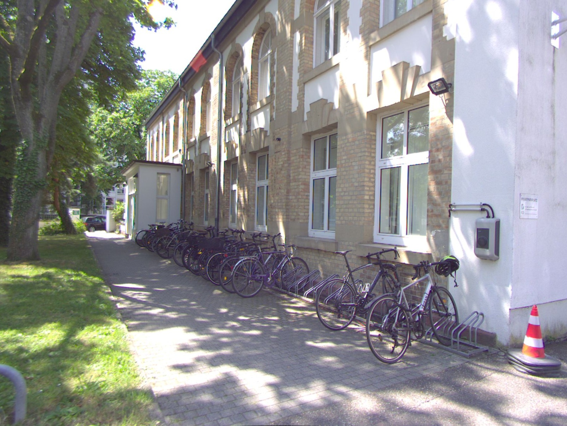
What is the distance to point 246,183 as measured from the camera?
10.6 meters

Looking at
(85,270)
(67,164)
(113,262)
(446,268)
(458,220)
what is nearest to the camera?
(446,268)

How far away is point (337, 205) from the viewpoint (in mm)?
6861

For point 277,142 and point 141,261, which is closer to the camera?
point 277,142

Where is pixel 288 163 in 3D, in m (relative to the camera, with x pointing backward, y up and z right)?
(-8.48, 1.15, 0.12)

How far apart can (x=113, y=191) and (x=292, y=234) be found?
57587 millimetres

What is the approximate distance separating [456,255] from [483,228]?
572 millimetres

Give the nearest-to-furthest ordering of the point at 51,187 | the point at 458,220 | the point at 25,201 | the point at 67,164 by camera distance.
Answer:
1. the point at 458,220
2. the point at 25,201
3. the point at 67,164
4. the point at 51,187

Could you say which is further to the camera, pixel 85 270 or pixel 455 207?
pixel 85 270

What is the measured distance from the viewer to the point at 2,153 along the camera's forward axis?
448 inches

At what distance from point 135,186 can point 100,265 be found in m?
7.09

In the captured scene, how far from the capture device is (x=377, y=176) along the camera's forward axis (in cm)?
638

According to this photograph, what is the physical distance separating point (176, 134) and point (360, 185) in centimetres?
1531

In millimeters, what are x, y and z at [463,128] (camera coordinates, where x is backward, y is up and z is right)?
(-4554, 1050, 2332)

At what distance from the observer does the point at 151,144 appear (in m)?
25.1

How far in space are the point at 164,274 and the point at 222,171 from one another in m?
4.85

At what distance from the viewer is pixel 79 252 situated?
1101 centimetres

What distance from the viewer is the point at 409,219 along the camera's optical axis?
6.24 m

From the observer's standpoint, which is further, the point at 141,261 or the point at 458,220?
the point at 141,261

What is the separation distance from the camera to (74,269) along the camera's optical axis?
759cm

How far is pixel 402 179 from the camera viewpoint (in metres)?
5.86

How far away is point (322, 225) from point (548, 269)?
4.10 metres

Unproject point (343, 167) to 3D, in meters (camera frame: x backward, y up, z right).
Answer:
(-6.73, 0.85, 1.15)
